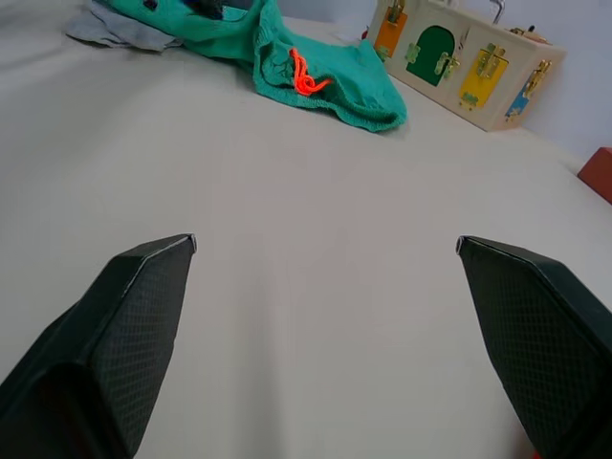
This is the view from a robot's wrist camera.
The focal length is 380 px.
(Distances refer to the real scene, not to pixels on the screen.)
Operator: Estimate the distance that separates the spot at column 524, row 340 and the spot at column 227, row 403. A rough figure will do. Tell me briefly.
Robot: Close to 12 cm.
Operator: Estimate the distance that separates the spot at column 506, row 118 and the spot at column 313, row 109. A rough figure will do. Tell me briefly.
Robot: Close to 34 cm.
Operator: Estimate the distance that separates the spot at column 255, row 346 and the spot at column 549, row 308. A rough figure will do. Tell me briefly.
Robot: Close to 13 cm.
Operator: camera-to-spot at column 255, row 346 minus camera-to-spot at column 524, row 340? A rough figure will do. Tell me briefly.
Robot: The spot at column 255, row 346 sits 10 cm further back.
Operator: Is the camera more than 37 cm away from the spot at column 242, row 368? Return a boolean.
Robot: false
Operator: What's the distance to the spot at column 313, row 109 from the camera position? A rough figure will do. Tell me briefly.
Robot: It's about 44 cm away.
Operator: Is the spot at column 506, row 118 in excess of 100 cm from the lens? Return a boolean.
Robot: false
